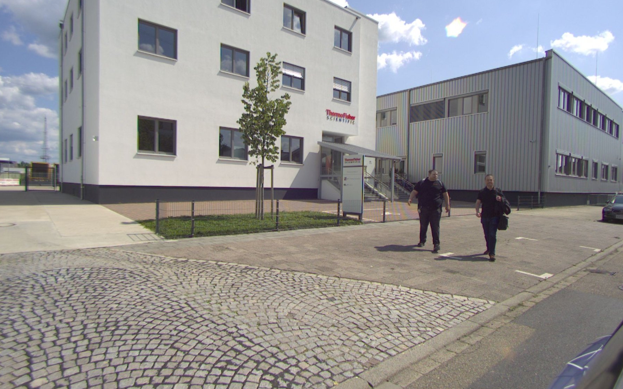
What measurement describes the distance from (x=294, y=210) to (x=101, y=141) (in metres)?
9.24

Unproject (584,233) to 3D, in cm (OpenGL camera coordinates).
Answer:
(944, -129, -1232)

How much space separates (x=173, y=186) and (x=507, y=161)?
80.0ft

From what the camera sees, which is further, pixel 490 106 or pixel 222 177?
pixel 490 106

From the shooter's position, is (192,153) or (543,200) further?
(543,200)

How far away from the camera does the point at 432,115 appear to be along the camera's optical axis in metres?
33.5

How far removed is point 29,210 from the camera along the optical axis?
12612 mm

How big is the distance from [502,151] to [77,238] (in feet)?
94.1

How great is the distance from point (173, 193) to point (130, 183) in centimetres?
212

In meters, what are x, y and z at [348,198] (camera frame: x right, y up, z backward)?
(1.42, -0.16, -13.33)

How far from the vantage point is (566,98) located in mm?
27560

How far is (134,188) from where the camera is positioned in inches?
644

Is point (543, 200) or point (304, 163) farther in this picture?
point (543, 200)

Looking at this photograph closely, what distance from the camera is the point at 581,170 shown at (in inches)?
1222

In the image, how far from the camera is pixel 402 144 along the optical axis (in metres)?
34.5

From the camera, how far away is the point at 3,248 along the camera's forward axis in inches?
259

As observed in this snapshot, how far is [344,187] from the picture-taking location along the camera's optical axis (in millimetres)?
13471

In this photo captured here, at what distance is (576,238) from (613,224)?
6.51 meters

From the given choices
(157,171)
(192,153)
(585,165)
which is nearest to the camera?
(157,171)

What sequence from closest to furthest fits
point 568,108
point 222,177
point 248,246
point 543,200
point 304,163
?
point 248,246 < point 222,177 < point 304,163 < point 543,200 < point 568,108

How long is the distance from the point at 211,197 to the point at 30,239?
37.9 feet

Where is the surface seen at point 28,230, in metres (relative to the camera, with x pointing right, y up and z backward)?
(-7.16, -0.87, -8.54)

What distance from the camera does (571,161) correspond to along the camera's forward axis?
28.6 m
